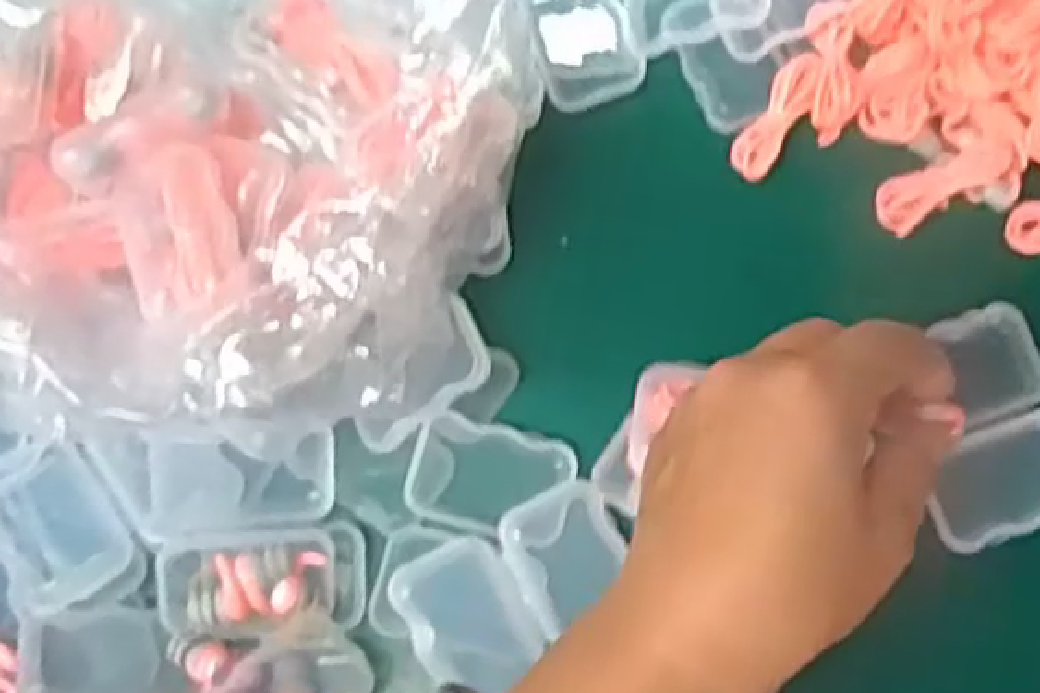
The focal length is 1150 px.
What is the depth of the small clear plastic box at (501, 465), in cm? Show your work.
Edges: (419, 432), (576, 475)
Physical size ≈ 5.6 cm
Size in the image = √((576 - 419)² + (475 - 432)²) = 163 px
Depth = focal length × physical size / size in the image = 1150 × 5.6 / 163 = 39.5 cm
